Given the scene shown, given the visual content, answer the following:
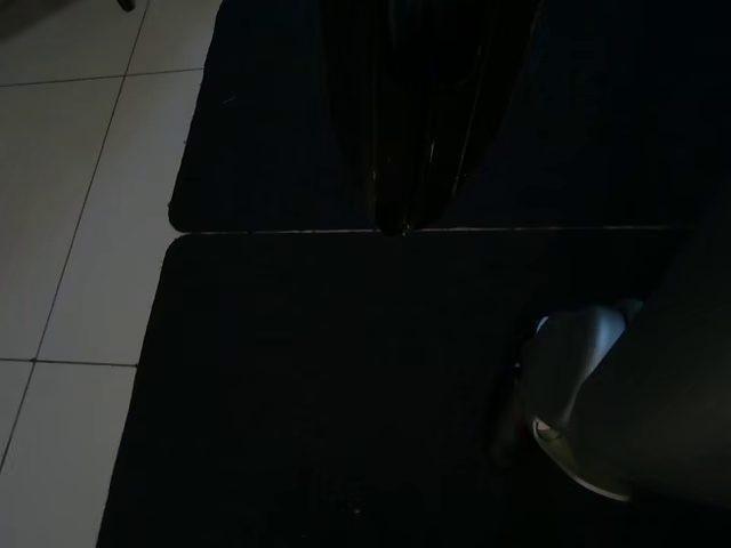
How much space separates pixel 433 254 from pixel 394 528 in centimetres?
35.6

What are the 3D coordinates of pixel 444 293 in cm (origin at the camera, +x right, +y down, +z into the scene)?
(10.8, 1.7, 62.1)

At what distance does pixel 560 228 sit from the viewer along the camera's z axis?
24.31 inches

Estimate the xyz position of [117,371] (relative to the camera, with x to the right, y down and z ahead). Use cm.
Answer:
(-41.6, 15.0, 75.1)

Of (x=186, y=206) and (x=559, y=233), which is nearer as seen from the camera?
(x=559, y=233)

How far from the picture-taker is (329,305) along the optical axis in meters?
0.648

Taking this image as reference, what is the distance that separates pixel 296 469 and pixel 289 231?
1.135ft

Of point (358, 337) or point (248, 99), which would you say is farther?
point (248, 99)

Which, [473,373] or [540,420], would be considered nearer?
[540,420]

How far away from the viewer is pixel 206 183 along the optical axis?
2.541ft

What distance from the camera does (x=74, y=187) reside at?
0.903 metres

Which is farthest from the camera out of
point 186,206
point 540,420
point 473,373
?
point 186,206

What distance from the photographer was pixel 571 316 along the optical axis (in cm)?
31.0

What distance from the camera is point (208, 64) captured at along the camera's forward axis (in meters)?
0.870

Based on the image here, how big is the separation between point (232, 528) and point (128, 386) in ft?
1.042

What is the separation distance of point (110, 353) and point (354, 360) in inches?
17.90

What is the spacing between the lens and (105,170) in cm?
90.2

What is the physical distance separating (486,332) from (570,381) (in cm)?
30.8

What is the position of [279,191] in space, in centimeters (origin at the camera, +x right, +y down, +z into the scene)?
(-14.1, -14.8, 73.8)

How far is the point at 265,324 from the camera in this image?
0.657 m

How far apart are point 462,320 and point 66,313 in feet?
2.302

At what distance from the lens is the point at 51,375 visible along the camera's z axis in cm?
77.0

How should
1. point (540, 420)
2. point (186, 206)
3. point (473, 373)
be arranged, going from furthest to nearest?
point (186, 206), point (473, 373), point (540, 420)
